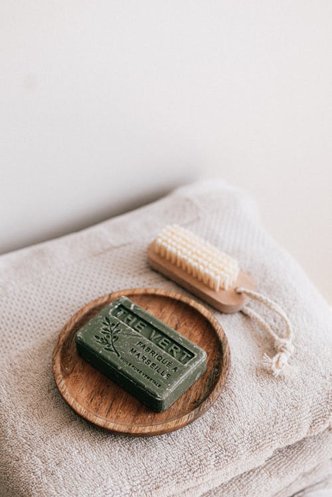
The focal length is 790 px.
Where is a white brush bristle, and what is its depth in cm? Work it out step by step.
Pixel: (196, 257)
Edge pixels: (159, 234), (236, 280)
Apparent size = sqrt((236 - 159)**2 + (280 - 234)**2) = 90 px
Real size ~ 8.2 cm
Depth = focal length * real size / apparent size = 790 * 8.2 / 90 = 72.0 cm
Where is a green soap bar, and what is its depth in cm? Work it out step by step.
Pixel: (140, 353)
Edge pixels: (88, 323), (192, 384)
Apparent size = sqrt((192 - 88)**2 + (384 - 323)**2) = 121 px
Real size ~ 9.6 cm
Depth = focal length * real size / apparent size = 790 * 9.6 / 121 = 62.7 cm
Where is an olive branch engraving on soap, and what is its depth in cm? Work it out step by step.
Pixel: (111, 335)
Edge pixels: (109, 318), (110, 351)
Apparent size = sqrt((110 - 109)**2 + (351 - 318)**2) = 33 px
Real size ~ 2.7 cm
Depth = focal length * real size / apparent size = 790 * 2.7 / 33 = 64.6 cm
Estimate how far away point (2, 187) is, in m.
0.74
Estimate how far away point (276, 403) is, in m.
0.64
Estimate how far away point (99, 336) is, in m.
0.64
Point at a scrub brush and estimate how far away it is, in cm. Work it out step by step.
Pixel: (216, 283)
Edge pixels: (159, 234), (292, 349)
Apparent size = sqrt((292 - 159)**2 + (349 - 234)**2) = 176 px
Real size ~ 15.9 cm
Depth = focal length * real size / apparent size = 790 * 15.9 / 176 = 71.4 cm
